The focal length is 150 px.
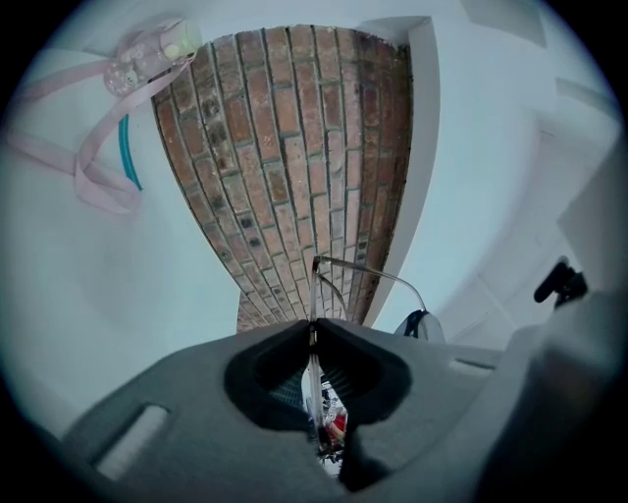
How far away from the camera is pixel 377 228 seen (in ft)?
1.965

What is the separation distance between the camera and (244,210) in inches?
16.44

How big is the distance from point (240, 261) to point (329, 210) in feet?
1.241

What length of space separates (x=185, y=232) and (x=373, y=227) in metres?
0.657

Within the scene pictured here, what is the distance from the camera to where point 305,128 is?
0.319 m

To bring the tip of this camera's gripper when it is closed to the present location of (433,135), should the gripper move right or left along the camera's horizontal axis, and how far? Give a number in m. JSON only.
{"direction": "right", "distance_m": 0.297}

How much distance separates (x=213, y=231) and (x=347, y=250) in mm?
523

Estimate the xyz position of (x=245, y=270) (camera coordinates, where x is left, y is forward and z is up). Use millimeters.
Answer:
(274, 564, -81)

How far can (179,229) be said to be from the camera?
30.9cm

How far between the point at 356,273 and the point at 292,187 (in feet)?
1.834

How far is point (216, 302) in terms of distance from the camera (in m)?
0.419

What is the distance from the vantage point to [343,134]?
34.7 cm

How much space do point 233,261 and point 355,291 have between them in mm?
717

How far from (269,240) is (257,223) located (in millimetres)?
76

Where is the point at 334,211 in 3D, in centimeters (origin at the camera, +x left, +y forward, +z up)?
(-7.0, 49.9, 13.4)

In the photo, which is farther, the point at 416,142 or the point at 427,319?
the point at 416,142

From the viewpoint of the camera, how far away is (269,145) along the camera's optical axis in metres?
0.326

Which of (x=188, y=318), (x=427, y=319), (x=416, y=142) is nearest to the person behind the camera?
(x=427, y=319)

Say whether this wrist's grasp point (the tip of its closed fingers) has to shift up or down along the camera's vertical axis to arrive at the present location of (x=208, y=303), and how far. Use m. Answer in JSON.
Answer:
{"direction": "down", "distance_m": 0.105}

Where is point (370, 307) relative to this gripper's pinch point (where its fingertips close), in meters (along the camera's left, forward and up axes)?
(-0.401, 0.886, -0.363)

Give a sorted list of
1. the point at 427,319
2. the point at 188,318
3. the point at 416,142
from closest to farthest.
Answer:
1. the point at 427,319
2. the point at 188,318
3. the point at 416,142

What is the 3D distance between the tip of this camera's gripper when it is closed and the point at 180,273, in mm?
382

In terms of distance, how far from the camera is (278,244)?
52.5cm

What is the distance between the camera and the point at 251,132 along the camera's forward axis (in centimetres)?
29.3

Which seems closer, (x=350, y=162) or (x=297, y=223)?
(x=350, y=162)

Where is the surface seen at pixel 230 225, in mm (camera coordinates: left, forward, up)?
(266, 432, 80)

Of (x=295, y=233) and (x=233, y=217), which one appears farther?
(x=295, y=233)
